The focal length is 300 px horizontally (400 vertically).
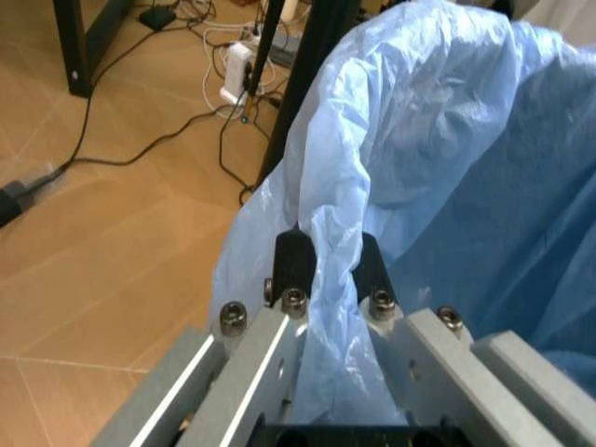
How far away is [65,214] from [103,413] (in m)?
0.402

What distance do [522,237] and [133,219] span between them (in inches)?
33.28

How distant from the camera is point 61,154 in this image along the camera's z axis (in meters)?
0.836

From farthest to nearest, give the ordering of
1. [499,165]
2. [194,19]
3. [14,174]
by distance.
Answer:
[194,19] → [14,174] → [499,165]

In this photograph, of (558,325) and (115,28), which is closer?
(558,325)

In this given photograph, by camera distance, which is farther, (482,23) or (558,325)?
(558,325)

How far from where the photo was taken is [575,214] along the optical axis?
164 millimetres

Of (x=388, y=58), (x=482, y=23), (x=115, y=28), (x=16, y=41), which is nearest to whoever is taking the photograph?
(x=388, y=58)

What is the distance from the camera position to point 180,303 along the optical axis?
72.4 centimetres

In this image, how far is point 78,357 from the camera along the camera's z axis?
1.978 ft

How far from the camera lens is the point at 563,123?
15.0 centimetres

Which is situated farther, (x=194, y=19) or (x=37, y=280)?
(x=194, y=19)

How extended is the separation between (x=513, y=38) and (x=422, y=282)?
0.389 feet

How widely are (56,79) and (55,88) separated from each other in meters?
0.042

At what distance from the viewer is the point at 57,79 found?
3.194 ft

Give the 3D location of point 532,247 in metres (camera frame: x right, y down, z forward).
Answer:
(0.140, 0.009, 0.179)

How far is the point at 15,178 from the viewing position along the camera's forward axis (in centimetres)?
75.6

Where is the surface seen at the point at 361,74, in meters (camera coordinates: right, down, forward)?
(0.022, -0.038, 0.100)

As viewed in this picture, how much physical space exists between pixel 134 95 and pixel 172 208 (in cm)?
42.2

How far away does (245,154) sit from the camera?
1.079 m

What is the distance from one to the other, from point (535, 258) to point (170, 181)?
35.57 inches

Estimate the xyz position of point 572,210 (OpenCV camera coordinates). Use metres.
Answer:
(0.150, -0.007, 0.164)

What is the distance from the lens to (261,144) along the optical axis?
1132mm
